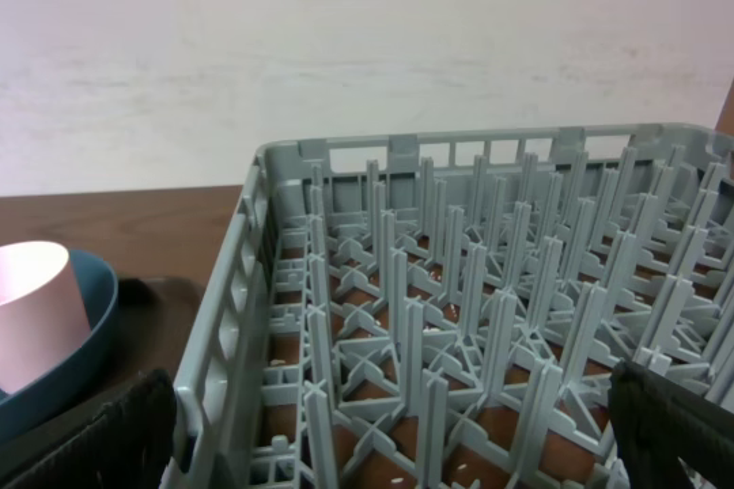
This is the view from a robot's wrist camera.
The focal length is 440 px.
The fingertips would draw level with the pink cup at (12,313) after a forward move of 0.135 metres.
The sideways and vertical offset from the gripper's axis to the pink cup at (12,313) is 0.211 metres left and 0.068 metres down.
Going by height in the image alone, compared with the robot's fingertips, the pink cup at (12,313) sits higher.
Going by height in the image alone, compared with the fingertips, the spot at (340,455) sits lower.
